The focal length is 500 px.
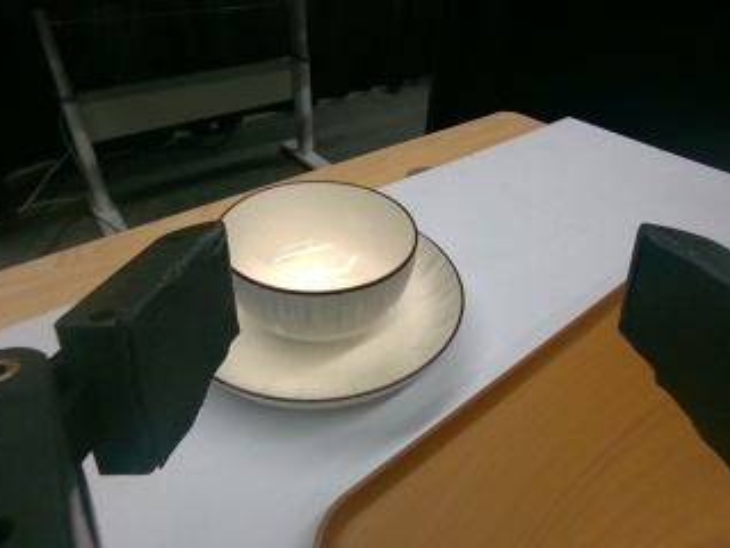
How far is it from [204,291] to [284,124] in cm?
231.2

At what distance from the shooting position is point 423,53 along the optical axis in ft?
8.461

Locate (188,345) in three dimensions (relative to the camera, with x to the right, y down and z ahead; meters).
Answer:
(-0.029, 0.012, 0.083)

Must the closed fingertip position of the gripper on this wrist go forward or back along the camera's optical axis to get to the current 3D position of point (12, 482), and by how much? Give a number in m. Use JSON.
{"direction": "back", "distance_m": 0.056}

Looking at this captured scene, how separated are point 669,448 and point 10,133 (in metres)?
1.875

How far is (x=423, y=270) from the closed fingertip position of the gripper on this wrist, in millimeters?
239

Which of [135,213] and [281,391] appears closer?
[281,391]

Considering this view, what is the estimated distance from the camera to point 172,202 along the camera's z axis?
1712 mm

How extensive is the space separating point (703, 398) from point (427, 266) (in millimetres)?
268

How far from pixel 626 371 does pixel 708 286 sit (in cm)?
25.2

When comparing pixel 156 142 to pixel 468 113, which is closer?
pixel 468 113

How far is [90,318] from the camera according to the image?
0.067 m

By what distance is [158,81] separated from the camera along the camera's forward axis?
157.2 cm

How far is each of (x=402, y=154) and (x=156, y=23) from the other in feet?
4.608

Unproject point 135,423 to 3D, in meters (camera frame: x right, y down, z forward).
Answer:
(-0.032, 0.021, 0.071)

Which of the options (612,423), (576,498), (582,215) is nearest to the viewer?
(576,498)

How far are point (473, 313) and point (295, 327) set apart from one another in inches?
5.32

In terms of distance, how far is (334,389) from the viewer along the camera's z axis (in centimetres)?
26.9

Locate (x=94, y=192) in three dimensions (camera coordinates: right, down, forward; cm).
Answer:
(-81.0, -24.3, 153.4)

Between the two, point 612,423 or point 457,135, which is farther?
point 457,135

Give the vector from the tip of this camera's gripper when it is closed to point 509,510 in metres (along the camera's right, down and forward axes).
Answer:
(0.057, 0.116, 0.121)

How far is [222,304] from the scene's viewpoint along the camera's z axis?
0.312 feet

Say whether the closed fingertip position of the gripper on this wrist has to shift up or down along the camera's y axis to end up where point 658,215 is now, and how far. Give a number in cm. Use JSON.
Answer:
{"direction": "up", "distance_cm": 5.0}

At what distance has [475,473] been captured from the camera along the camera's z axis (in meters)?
0.242

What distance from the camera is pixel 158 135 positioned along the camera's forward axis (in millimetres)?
2028

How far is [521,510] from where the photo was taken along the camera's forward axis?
0.747ft

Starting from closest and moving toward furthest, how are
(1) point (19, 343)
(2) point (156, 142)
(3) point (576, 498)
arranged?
(3) point (576, 498)
(1) point (19, 343)
(2) point (156, 142)
